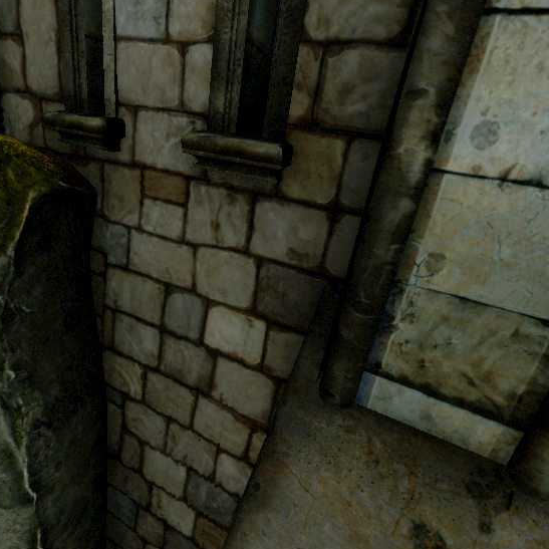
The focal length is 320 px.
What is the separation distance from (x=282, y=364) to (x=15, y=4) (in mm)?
2463

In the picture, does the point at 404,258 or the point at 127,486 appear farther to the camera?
the point at 127,486

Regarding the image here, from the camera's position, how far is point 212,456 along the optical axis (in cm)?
198

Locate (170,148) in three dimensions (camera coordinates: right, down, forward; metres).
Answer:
(-0.53, -0.64, 1.58)

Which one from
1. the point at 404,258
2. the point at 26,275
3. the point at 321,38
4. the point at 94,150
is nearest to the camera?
the point at 404,258

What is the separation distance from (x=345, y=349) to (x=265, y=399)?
908 millimetres

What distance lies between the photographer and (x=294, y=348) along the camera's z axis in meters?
1.60

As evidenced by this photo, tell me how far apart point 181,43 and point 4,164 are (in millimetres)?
987

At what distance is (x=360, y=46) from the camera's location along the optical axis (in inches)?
45.5

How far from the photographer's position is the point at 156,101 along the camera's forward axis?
155cm

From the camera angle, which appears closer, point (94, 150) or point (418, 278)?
point (418, 278)

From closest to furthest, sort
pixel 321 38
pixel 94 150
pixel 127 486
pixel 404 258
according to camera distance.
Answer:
pixel 404 258 → pixel 321 38 → pixel 94 150 → pixel 127 486

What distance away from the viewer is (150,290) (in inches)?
73.8

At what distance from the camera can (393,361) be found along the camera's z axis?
977 millimetres

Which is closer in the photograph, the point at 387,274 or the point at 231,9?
the point at 387,274

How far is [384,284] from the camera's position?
894 millimetres

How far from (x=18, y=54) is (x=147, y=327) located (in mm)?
1780

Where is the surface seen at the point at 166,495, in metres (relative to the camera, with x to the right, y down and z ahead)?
(-0.75, 1.52, 2.22)

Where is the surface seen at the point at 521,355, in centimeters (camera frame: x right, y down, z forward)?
(62, 20, 84)

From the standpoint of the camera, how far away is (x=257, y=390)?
174 cm

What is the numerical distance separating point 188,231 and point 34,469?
151 cm

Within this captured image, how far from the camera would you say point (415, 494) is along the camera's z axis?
3.05 feet

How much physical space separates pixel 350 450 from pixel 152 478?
1.88 m
